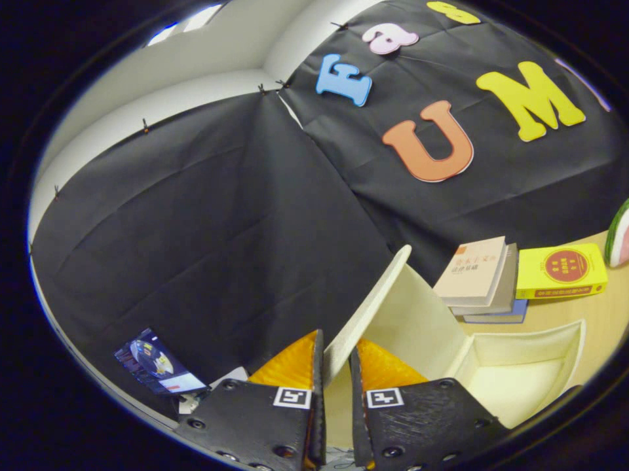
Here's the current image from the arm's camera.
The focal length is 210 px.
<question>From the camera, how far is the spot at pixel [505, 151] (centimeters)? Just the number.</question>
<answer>42.3</answer>
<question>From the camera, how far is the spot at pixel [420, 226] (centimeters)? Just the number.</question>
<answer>83.7</answer>
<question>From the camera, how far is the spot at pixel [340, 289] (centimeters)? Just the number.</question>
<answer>89.0</answer>
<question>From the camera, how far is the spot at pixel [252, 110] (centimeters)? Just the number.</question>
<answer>87.9</answer>
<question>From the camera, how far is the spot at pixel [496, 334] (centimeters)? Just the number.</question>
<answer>19.1</answer>
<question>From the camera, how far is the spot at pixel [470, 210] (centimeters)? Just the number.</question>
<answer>63.8</answer>
